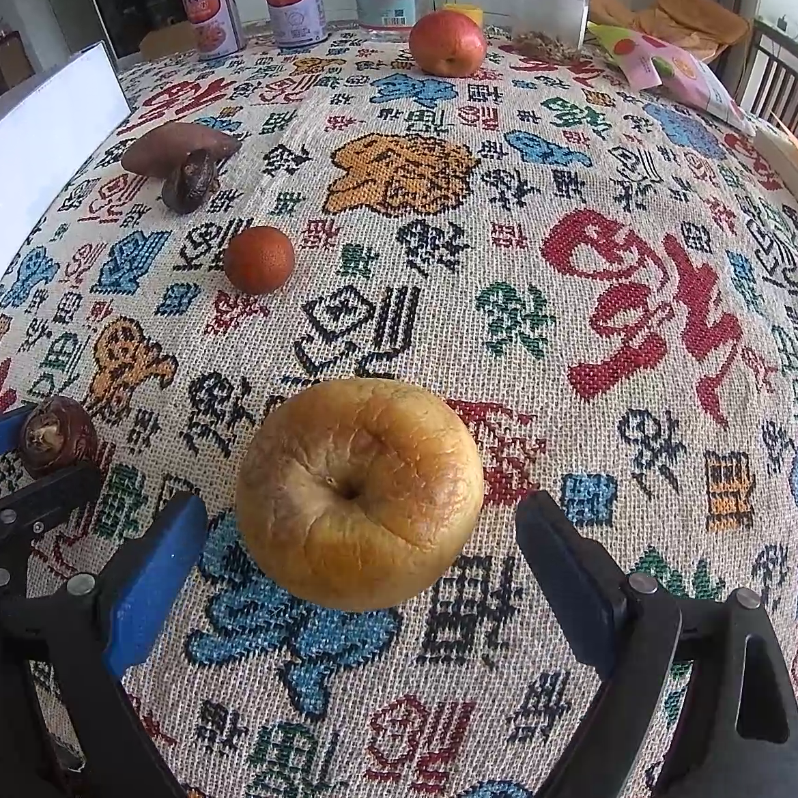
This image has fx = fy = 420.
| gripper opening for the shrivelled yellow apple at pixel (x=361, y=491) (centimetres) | 5.9 |
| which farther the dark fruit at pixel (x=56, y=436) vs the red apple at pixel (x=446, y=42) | red apple |
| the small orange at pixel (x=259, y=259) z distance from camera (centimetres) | 17.1 |
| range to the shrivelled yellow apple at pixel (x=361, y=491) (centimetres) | 9.6 |
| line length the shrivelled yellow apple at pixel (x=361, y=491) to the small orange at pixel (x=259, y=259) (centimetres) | 11.6 |
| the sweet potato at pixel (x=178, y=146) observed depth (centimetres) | 23.1 |
